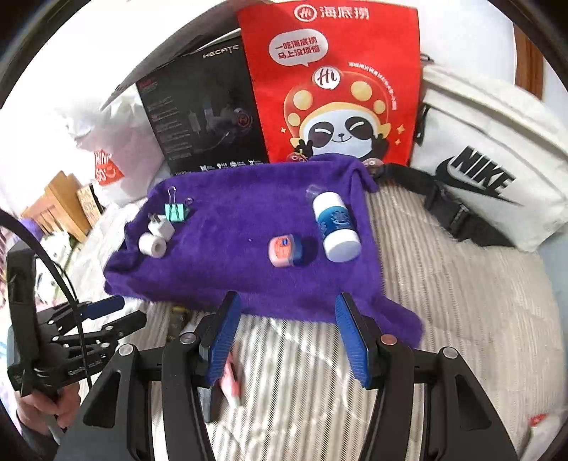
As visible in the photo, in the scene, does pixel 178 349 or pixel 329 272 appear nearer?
pixel 178 349

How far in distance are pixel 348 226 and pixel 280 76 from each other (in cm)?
21.2

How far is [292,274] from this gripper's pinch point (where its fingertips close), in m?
0.091

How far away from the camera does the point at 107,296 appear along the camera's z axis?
0.237 meters

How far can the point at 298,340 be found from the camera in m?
0.180

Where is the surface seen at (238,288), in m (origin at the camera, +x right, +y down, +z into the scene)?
(-0.052, 0.049, 0.219)

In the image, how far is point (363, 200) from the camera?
0.769 feet

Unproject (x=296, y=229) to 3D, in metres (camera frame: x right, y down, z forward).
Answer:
(0.010, -0.013, 0.258)

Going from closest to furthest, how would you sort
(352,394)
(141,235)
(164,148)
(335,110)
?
(352,394)
(335,110)
(141,235)
(164,148)

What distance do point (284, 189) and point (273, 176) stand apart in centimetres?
2.6

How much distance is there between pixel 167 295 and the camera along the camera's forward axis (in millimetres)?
198

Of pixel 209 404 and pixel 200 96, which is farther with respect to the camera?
pixel 200 96

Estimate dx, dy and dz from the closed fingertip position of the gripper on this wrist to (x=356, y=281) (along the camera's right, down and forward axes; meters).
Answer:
(0.061, 0.000, 0.060)

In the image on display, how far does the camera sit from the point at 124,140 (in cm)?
27.3

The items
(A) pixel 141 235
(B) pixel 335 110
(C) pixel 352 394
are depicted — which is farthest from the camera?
(A) pixel 141 235

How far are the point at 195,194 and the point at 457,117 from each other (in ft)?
1.355

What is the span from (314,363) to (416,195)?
0.267 metres

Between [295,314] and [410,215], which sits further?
[410,215]

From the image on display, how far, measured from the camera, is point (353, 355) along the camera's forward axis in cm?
8.0

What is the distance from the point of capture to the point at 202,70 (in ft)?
0.744

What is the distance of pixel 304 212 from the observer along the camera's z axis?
0.905 ft

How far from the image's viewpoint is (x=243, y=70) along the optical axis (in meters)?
0.230

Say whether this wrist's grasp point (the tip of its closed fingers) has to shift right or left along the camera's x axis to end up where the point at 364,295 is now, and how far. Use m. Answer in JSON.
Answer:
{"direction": "right", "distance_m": 0.058}

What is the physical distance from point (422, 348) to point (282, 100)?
1.085 ft

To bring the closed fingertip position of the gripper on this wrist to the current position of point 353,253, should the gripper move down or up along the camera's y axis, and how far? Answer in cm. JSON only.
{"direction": "up", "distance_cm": 2.4}

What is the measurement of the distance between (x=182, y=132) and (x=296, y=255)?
29.8 cm

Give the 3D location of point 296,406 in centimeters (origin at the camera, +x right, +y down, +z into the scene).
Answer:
(0.6, 13.6, 14.2)
